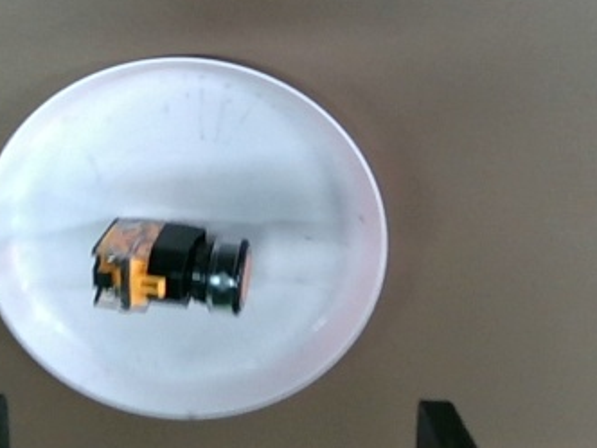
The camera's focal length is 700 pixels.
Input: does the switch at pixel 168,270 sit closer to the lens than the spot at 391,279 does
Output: Yes
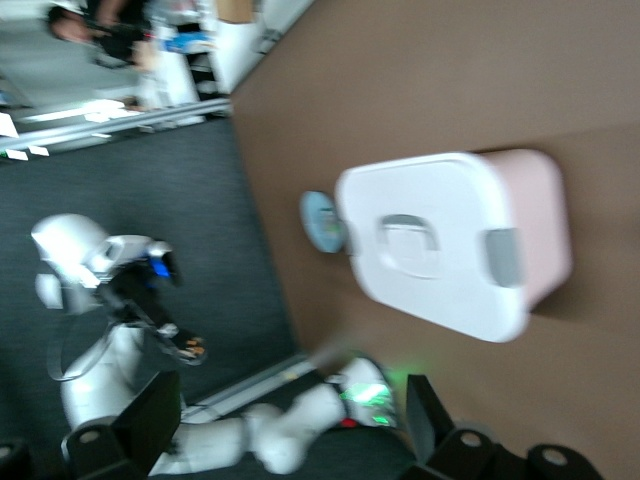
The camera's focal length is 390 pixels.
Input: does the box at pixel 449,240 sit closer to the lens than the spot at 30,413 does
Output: Yes
